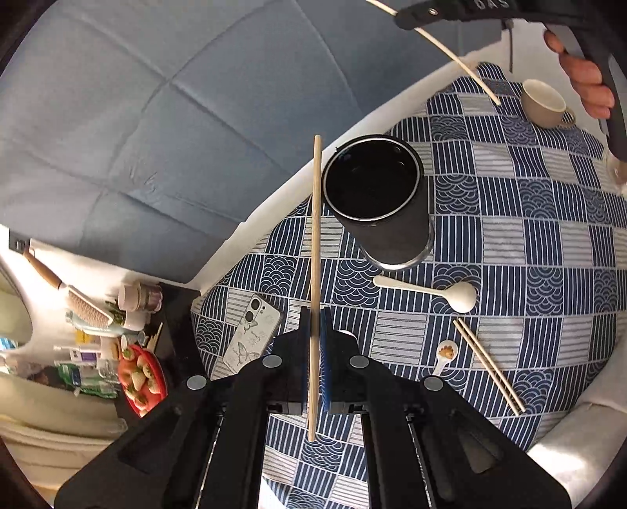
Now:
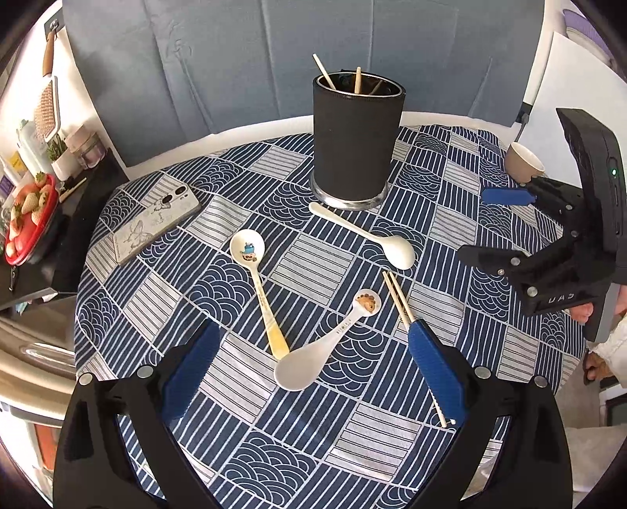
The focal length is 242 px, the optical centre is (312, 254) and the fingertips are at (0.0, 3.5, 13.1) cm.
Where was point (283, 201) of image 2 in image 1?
[348, 283]
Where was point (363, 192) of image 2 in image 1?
[412, 252]
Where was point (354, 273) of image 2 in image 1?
[431, 330]
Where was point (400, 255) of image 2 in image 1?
[464, 302]
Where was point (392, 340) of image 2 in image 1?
[471, 371]
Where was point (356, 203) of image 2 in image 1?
[411, 260]
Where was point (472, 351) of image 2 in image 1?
[533, 355]
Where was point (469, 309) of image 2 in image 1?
[528, 320]
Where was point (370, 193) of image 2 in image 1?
[421, 248]
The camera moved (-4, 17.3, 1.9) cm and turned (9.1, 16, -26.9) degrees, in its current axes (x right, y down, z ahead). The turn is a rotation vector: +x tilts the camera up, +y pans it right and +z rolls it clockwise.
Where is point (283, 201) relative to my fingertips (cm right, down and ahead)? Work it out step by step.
In image 1: (348, 283)
Lens distortion: small
Corrected for the turn = (348, 283) rotated by (-9.1, -16, 26.9) degrees = (255, 320)
Shift in y = 320 - 201 = 119 px
Pixels from centre = 320 - 254 = 66 px
Depth = (focal length * move down - pixels from centre * move ahead) / shift = (242 * 17.3 - 66 * 1.9) / 119 = (4186.6 - 125.4) / 119 = 4061.2 / 119 = 34.1 cm
Right of the camera ≈ -4.2 cm
Down from the camera ≈ -7.7 cm
From the fingertips = (right, down, depth) - fingertips = (-4.2, -7.7, 34.1) - (0.0, 3.5, 13.1) = (-4.2, -11.2, 21.0) cm
Between the fingers? no
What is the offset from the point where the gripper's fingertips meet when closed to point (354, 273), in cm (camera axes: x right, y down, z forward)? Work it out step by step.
In image 1: (431, 330)
Lens distortion: too large to triangulate
Estimated depth ≈ 27.3 cm
Right of the camera = (x - centre x) * depth / focal length = (354 - 312) * 27.3 / 242 = 4.7 cm
Down from the camera = (y - centre y) * depth / focal length = (273 - 254) * 27.3 / 242 = 2.1 cm
From the fingertips = (right, down, depth) - fingertips = (4.7, 2.1, 27.3) - (0.0, 3.5, 13.1) = (4.7, -1.4, 14.2) cm
Between the fingers? no
